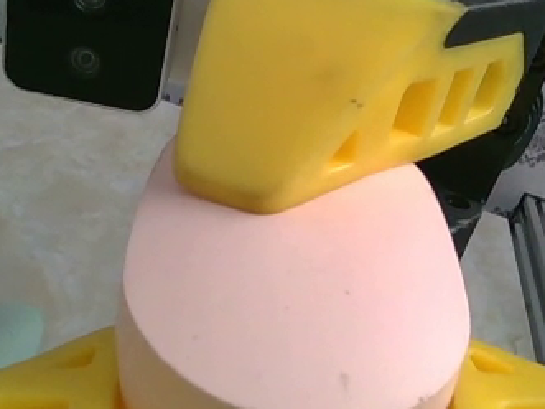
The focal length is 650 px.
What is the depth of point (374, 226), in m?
0.08
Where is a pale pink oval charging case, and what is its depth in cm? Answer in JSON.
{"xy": [292, 342], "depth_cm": 6.5}
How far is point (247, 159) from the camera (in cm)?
7.7
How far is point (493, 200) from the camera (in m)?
0.79
